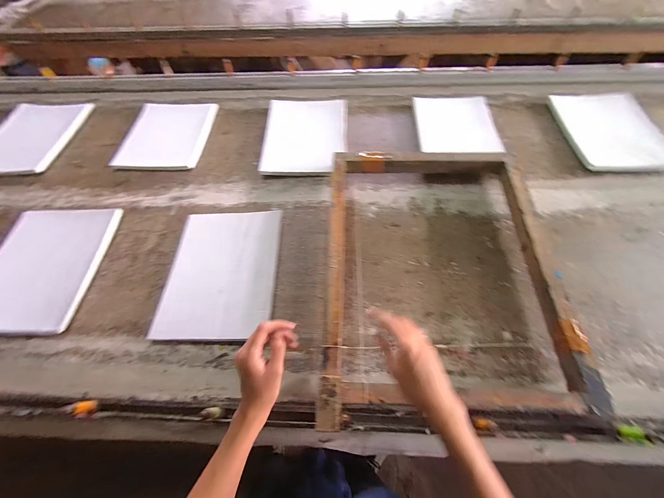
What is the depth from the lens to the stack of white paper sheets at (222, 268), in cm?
54.9
